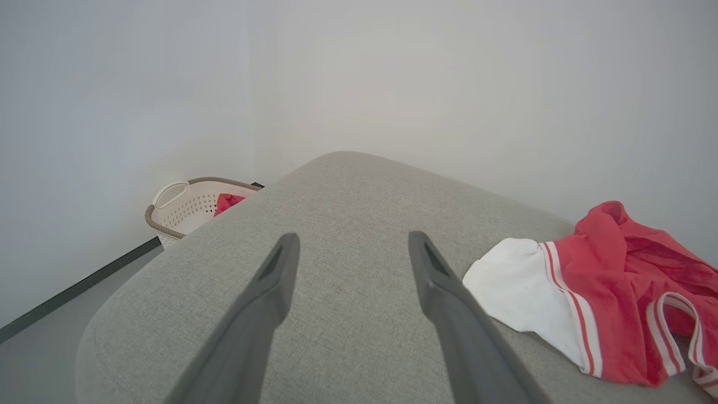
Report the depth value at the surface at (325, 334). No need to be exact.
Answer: 23 cm
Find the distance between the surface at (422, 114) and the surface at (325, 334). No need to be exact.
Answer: 55 cm
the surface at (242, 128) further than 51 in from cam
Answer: no
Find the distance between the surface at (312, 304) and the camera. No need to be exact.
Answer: 25 cm
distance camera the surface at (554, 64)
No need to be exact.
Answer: 51 cm
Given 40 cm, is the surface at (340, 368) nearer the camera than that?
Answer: yes
